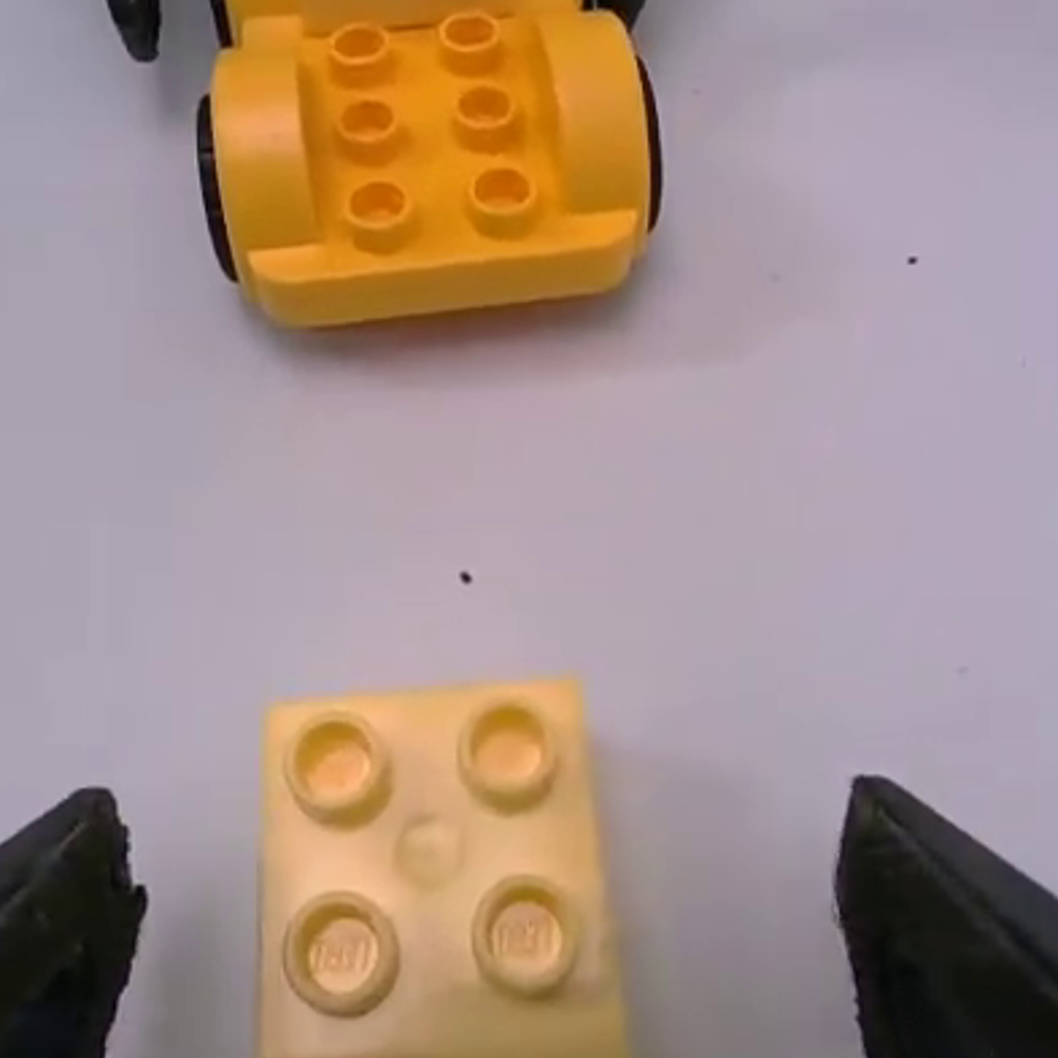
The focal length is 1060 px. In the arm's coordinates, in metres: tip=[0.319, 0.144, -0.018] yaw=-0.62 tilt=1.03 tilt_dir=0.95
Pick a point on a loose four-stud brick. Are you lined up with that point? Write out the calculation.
Loose four-stud brick: at (438, 878)
Where the gripper would land, going straight down: (486, 848)
Error right in the picture ≈ -0.004 m
Error up in the picture ≈ -0.003 m
Picture right, in the arm's axes = (cos(yaw), sin(yaw)) = (cos(-0.62), sin(-0.62)) = (0.814, -0.581)
Picture up, in the arm's axes = (-sin(yaw), cos(yaw)) = (0.581, 0.814)
Move = error right × picture right + error up × picture up = -0.004 × (0.814, -0.581) + (-0.003) × (0.581, 0.814) = (-0.005, 0.000) m
New position = tip + move = (0.319, 0.144) + (-0.005, 0.000) = (0.314, 0.144) m
Length of the move = √((-0.005)² + 0.000²) = 0.005 m
Lined up (within 0.02 m)? 0.005 < 0.02, so yes
